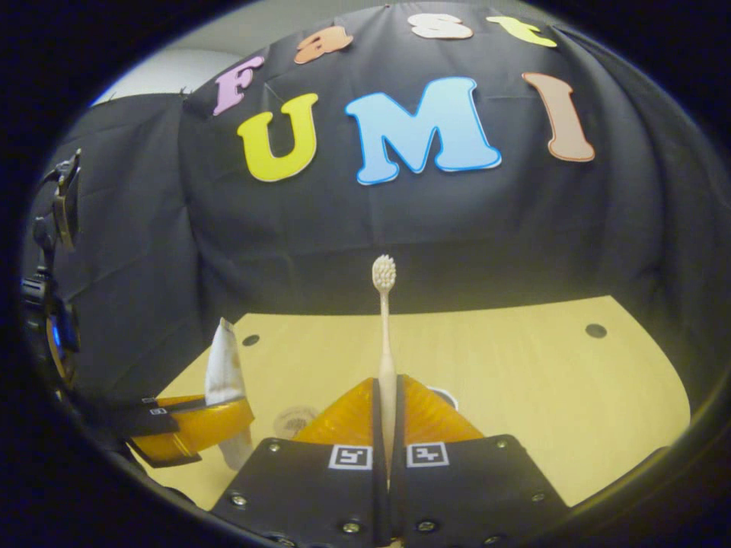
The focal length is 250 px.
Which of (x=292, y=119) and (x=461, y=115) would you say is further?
(x=292, y=119)

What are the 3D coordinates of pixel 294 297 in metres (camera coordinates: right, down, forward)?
(-0.243, 0.091, 0.803)

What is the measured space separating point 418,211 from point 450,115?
11.87 inches

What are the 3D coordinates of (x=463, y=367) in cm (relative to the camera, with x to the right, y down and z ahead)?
(17.0, 18.7, 37.6)

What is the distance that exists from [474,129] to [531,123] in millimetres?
151

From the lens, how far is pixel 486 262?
0.550 meters

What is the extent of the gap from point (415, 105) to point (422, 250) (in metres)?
0.439

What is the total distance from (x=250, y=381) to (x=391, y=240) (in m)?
0.509

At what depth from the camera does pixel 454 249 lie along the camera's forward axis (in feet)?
1.868

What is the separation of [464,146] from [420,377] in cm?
56.9

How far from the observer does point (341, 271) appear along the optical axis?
27.74 inches

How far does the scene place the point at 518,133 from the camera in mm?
396

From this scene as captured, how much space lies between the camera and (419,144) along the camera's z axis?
0.507m

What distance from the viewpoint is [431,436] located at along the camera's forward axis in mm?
75

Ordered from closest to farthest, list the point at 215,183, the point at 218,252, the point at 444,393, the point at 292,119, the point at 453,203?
the point at 444,393 → the point at 453,203 → the point at 292,119 → the point at 215,183 → the point at 218,252

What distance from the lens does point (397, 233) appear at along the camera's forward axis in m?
0.609

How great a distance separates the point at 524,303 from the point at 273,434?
66.4 centimetres

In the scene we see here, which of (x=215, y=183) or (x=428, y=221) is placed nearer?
(x=428, y=221)

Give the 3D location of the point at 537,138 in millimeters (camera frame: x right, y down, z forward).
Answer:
(392, -371, 377)

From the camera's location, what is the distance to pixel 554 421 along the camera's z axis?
0.657 ft

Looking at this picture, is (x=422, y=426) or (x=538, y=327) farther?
(x=538, y=327)

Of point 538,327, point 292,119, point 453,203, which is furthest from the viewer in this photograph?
point 292,119

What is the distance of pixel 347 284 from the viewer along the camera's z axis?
71.2cm
